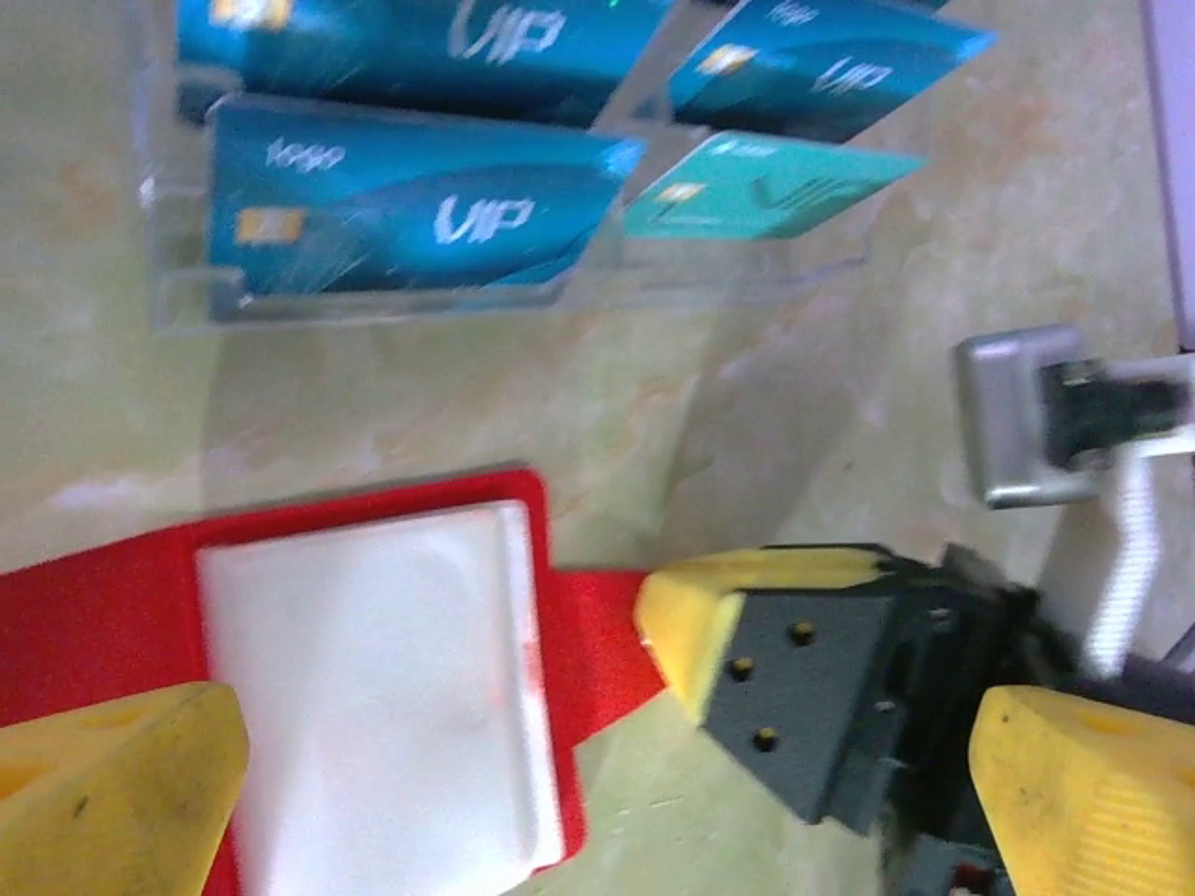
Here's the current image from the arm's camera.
### What is the longest dimension of the blue credit card at (333, 196)?
3.3 in or so.

### What's the distance to the blue credit card at (333, 196) from the camera position?
Somewhere near 5.4 in.

